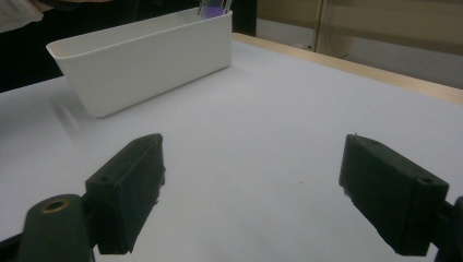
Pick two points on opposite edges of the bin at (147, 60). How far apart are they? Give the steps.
Real size ≈ 25.0 cm
Opposite edges: (69, 81), (230, 37)
Size in pixels = √((230 − 69)² + (81 − 37)²) = 167 px
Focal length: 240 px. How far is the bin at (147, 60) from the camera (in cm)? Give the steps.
Depth = focal length × real size / size in pixels = 240 × 25.0 / 167 = 35.9 cm
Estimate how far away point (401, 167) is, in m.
0.07
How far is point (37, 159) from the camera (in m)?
0.28
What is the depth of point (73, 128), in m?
0.32
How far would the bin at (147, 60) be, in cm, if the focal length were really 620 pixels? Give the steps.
Depth = focal length × real size / size in pixels = 620 × 25.0 / 167 = 92.8 cm
